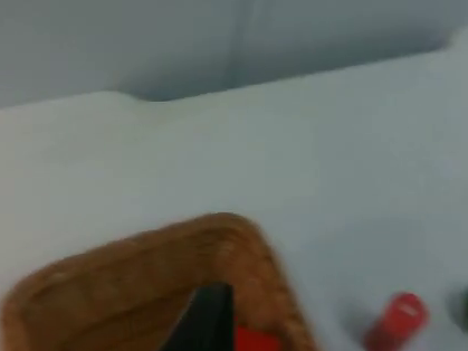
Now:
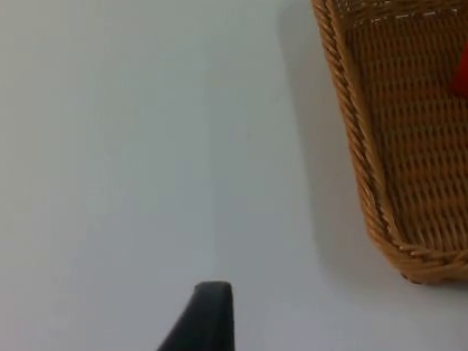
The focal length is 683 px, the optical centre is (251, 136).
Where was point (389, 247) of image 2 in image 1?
out of view
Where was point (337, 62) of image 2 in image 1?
out of view
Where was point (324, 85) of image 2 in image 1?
out of view
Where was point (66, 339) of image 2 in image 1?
out of view
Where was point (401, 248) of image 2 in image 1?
out of view
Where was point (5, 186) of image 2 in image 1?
out of view
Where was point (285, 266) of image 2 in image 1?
out of view
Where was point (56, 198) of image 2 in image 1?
out of view
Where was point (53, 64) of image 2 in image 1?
out of view
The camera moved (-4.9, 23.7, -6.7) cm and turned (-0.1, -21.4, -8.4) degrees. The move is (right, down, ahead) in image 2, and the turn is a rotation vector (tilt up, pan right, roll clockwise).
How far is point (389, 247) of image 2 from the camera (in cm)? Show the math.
Same point in image 1: out of view, so can't triangulate
Estimated depth ≈ 40.5 cm
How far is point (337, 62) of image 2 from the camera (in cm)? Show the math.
Same point in image 1: out of view, so can't triangulate
Estimated depth ≈ 48.8 cm
